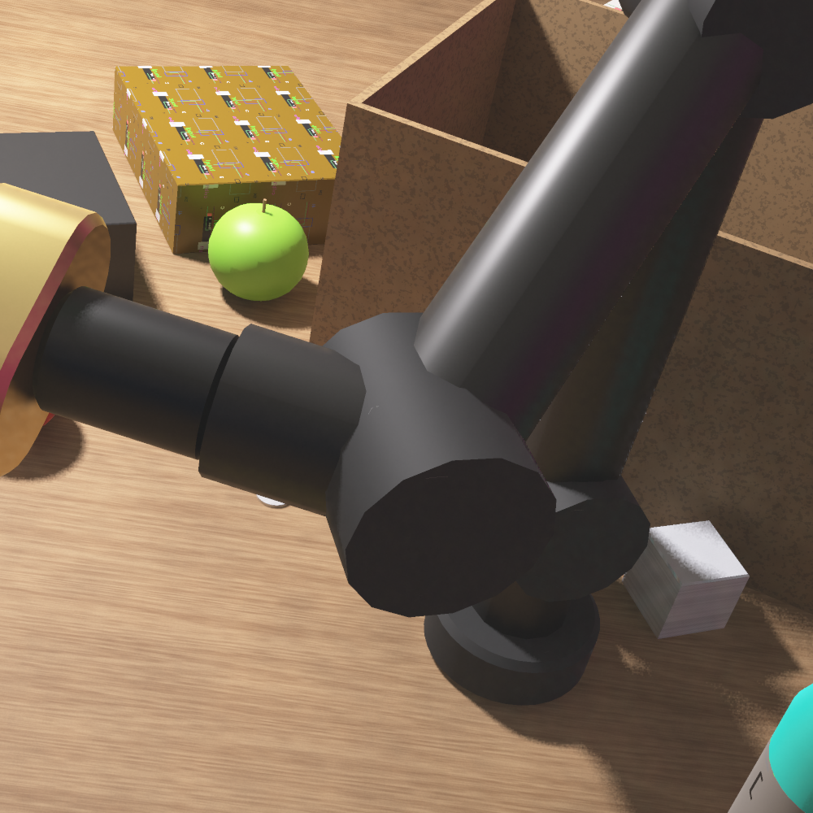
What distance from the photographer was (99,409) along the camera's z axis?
0.415 metres

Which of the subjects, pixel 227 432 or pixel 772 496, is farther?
pixel 772 496

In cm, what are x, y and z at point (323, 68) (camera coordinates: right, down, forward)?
(-8.6, -35.2, 129.2)

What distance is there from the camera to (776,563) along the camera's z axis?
764 mm

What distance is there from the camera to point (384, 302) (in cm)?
78.0

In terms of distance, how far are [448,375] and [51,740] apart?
1.054 ft

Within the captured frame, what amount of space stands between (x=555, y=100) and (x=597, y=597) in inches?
16.69

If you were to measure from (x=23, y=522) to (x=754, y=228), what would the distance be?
0.590 metres

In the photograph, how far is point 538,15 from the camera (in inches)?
37.37

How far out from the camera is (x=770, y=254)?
26.11 inches

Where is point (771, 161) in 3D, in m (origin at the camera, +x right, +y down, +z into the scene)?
(0.275, -0.185, 0.936)

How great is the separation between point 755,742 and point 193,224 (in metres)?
0.553

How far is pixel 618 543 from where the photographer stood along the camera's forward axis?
616mm

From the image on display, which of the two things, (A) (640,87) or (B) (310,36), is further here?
(B) (310,36)

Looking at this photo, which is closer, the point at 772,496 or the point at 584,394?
the point at 584,394

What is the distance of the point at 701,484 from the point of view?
0.756 meters

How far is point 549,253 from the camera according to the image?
0.421 meters
